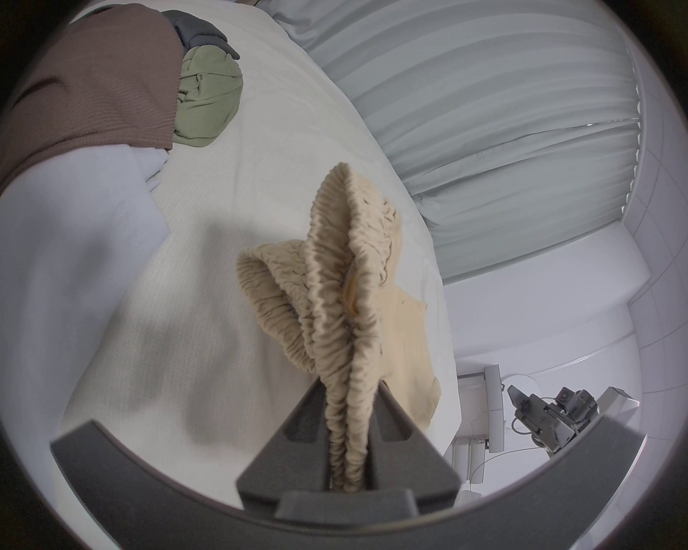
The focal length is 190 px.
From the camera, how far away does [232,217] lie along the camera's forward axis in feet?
0.460

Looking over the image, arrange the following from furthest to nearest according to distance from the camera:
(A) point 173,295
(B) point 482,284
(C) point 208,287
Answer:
1. (B) point 482,284
2. (C) point 208,287
3. (A) point 173,295

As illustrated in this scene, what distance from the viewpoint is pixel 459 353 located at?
1.868 meters

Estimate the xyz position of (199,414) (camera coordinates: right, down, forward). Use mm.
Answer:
(-89, 85, 79)

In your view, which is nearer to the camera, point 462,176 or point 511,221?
point 462,176

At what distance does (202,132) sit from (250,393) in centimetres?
22.3

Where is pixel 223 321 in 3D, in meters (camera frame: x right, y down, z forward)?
(-0.084, 0.032, 0.115)

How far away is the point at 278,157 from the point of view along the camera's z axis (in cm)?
20.4

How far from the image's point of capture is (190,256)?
0.347 feet

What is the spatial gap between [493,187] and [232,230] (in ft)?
5.221

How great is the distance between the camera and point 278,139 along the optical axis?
21.2cm

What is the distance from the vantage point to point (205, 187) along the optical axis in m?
0.123

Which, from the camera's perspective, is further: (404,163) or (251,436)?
(404,163)

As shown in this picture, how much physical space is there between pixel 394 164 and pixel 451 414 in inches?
55.82

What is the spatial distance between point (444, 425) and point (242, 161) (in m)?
0.861

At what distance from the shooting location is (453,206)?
1246 mm

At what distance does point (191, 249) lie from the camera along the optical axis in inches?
4.22

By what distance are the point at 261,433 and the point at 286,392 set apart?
0.039 m

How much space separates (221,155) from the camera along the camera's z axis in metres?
0.140

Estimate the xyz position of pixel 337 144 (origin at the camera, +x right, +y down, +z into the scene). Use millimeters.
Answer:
(-15, -300, 372)

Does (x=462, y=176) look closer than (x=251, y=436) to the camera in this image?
No

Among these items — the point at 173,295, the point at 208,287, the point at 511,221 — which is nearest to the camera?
the point at 173,295

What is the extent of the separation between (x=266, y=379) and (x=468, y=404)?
2.822 meters
